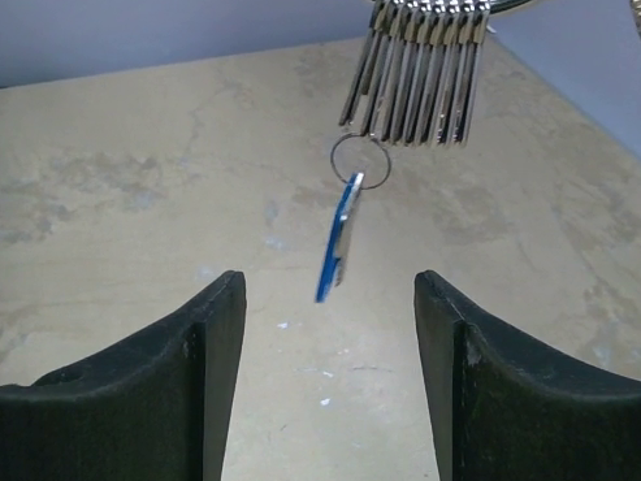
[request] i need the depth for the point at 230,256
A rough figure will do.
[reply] 46 cm
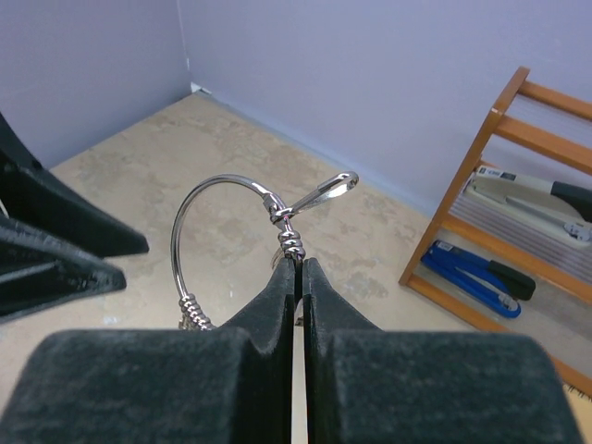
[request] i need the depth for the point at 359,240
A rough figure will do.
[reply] 60 cm
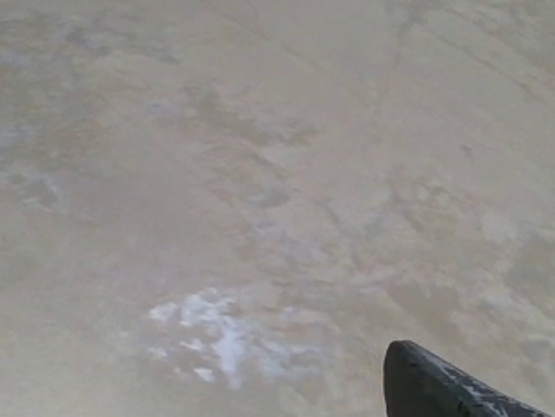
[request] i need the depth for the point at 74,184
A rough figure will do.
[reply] 30 cm
